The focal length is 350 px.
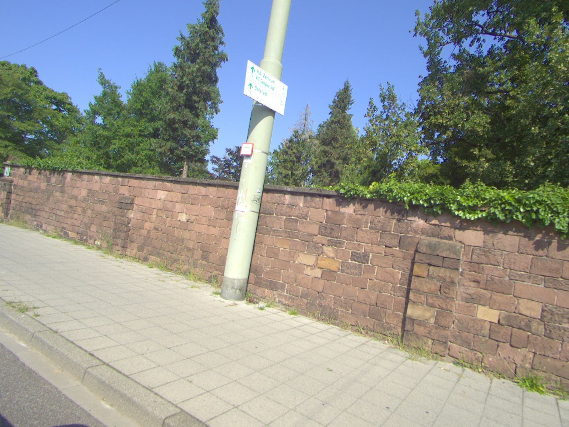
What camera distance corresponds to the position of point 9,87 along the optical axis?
35.1 metres

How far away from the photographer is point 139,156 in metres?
35.9

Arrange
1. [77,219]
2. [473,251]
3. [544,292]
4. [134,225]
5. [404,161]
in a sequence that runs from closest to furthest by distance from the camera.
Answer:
1. [544,292]
2. [473,251]
3. [134,225]
4. [77,219]
5. [404,161]

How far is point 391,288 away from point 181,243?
4544mm

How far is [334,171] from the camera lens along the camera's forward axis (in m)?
29.6

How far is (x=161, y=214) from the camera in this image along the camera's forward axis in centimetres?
800

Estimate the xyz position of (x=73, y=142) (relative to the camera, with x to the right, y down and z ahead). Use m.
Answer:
(-22.48, -7.30, 39.44)

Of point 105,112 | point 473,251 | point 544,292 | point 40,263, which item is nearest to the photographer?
point 544,292

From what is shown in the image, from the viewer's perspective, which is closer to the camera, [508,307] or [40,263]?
[508,307]

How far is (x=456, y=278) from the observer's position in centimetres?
422

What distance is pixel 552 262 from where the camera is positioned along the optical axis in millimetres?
3764

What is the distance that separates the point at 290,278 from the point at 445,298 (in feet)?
8.01

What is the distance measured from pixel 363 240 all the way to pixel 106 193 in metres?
7.26

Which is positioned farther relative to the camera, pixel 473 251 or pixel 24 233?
pixel 24 233

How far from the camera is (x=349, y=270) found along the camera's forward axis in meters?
5.18

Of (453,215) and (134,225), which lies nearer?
(453,215)

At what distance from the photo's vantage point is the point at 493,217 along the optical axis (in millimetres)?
4072

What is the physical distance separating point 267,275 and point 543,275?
156 inches

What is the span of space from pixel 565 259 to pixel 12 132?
4325 centimetres

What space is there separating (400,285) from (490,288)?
1.10m

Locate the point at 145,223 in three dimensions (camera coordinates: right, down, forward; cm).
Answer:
(-317, 24, 831)

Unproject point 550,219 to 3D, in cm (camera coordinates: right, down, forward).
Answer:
(296, 7, 372)

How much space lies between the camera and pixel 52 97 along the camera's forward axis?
43107 mm
